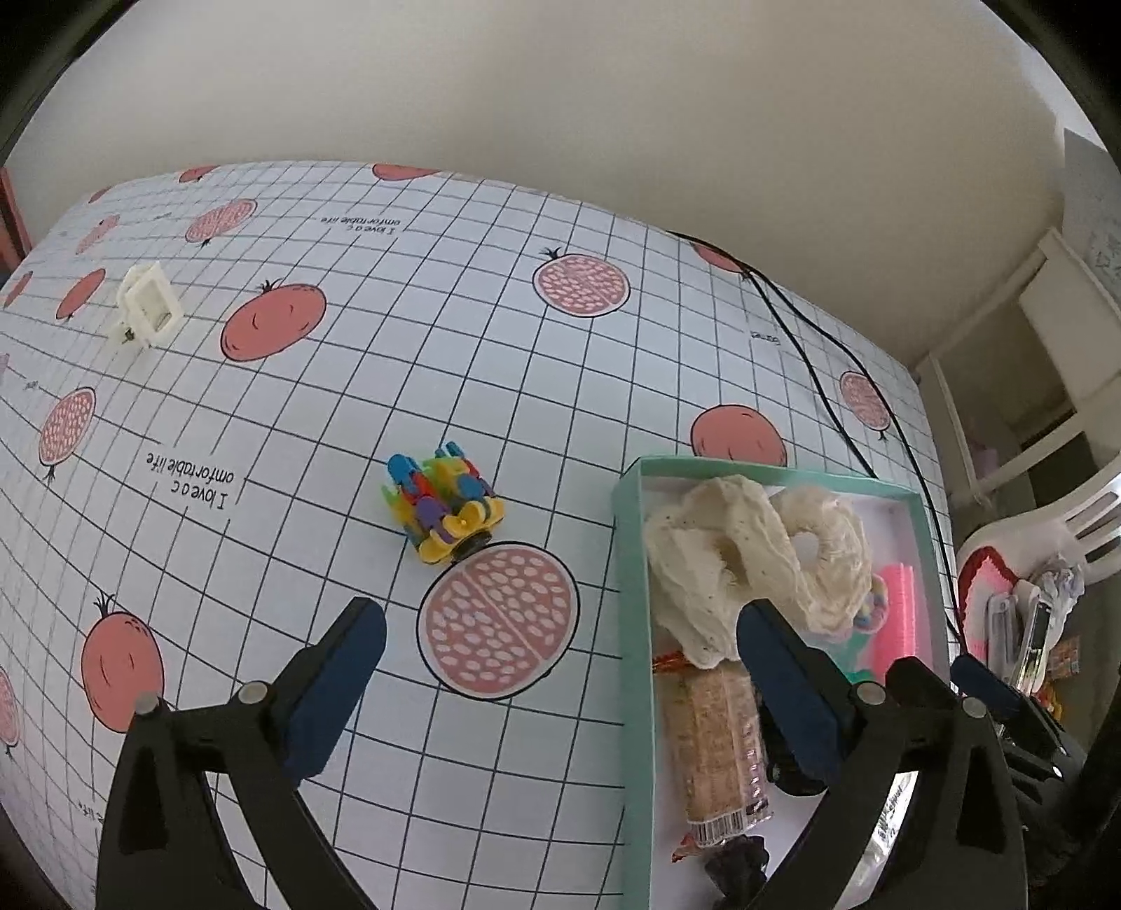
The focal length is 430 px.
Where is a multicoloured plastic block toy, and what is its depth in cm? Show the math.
Position in the image: (445, 507)
Endpoints: (401, 523), (480, 475)
Span in pixels = √((480 - 401)² + (523 - 475)²) = 92 px
Physical span ≈ 3.5 cm
Distance = focal length · physical span / span in pixels = 430 · 3.5 / 92 = 16.4 cm
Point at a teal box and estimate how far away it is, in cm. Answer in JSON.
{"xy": [656, 475], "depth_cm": 19.1}
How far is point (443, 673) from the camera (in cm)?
15.6
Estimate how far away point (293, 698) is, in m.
0.061
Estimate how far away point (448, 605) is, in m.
0.168
